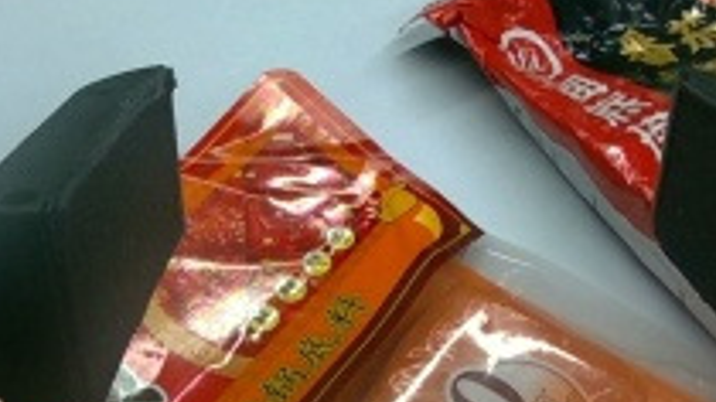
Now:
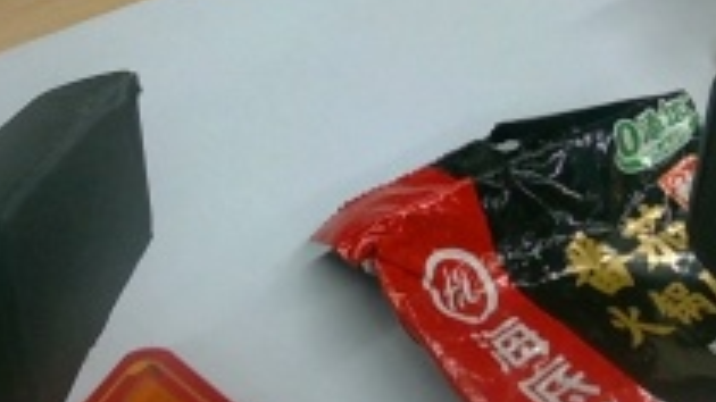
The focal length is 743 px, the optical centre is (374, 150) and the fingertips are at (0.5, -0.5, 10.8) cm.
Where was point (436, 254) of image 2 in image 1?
[509, 32]
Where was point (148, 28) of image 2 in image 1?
out of view
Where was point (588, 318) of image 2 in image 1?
[640, 75]
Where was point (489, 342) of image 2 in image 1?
[557, 88]
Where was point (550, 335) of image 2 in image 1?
[608, 82]
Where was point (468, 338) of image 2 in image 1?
[539, 84]
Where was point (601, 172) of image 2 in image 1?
out of view
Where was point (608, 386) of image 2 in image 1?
[659, 103]
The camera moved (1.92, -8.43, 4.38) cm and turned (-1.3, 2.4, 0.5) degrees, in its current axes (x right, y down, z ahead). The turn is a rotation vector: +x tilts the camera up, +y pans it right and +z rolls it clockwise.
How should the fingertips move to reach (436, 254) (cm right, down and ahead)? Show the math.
Same point in image 1: (509, 32)
Lens distortion: small
With the camera's turn undone = (509, 32) rotated by (1.3, -2.4, -0.5) degrees = (476, 14)
Disparity in y = 14 - 254 = -240 px
Pixels from centre = 14 - 150 = -136 px
Depth = (focal length × move down - pixels from centre × move ahead) / disparity = (743 × (-8.43) - (-136) × 4.38) / (-240) = (-6263.49 - (-595.68)) / (-240) = -5667.81 / (-240) = 23.6 cm
Right of the camera = (x - centre x) × depth / focal length = (436 - 374) × 23.6 / 743 = 2.0 cm
Down from the camera = (y - centre y) × depth / focal length = (254 - 150) × 23.6 / 743 = 3.3 cm
Offset = (right, down, depth) - fingertips = (2.0, 3.3, 23.6) - (0.5, -0.5, 10.8) = (1.5, 3.8, 12.8) cm
Between the fingers? no
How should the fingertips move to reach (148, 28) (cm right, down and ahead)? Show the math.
Same point in image 1: out of view, so can't triangulate
Depth ≈ 33.8 cm
Right of the camera = (x - centre x) × depth / focal length = (148 - 374) × 33.8 / 743 = -10.3 cm
Down from the camera = (y - centre y) × depth / focal length = (28 - 150) × 33.8 / 743 = -5.5 cm
Offset = (right, down, depth) - fingertips = (-10.3, -5.5, 33.8) - (0.5, -0.5, 10.8) = (-10.8, -5.0, 23.0) cm
Between the fingers? no
